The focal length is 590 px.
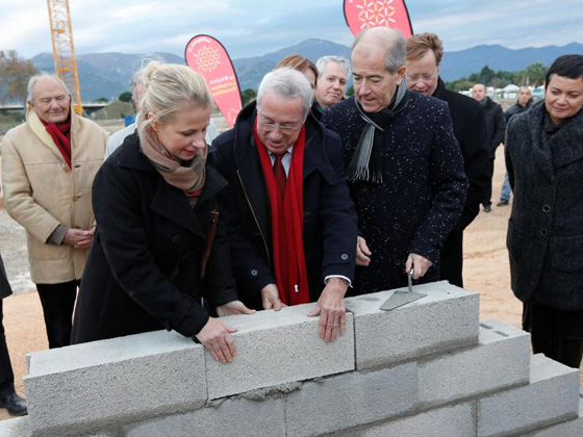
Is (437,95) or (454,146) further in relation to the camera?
(437,95)

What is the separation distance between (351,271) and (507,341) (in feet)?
3.08

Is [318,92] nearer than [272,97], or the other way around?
[272,97]

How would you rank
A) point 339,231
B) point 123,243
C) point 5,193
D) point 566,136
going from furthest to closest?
point 5,193 > point 566,136 > point 339,231 > point 123,243

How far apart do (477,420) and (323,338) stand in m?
1.01

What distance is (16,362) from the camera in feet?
17.9

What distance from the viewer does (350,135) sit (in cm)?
297

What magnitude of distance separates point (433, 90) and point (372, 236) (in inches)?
48.6

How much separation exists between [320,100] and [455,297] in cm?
232

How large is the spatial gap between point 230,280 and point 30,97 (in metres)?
2.31

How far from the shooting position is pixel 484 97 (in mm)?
10628

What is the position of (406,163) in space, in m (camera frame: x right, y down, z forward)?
(0.56, -0.27, 2.88)

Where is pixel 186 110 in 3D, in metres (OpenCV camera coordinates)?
(-0.37, -0.38, 2.10)

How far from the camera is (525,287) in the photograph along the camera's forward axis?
3.64 meters

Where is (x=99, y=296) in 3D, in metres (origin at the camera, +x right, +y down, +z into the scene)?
(-0.79, 0.32, 2.46)

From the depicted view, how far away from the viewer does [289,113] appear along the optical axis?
2.45m

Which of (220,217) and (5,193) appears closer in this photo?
(220,217)

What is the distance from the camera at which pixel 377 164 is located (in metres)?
2.87

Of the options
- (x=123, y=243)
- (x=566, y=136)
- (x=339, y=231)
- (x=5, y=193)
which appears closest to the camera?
(x=123, y=243)

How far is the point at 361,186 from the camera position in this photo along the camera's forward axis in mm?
2963

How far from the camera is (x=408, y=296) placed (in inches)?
107

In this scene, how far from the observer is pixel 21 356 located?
5596mm

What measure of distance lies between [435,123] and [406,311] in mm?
938
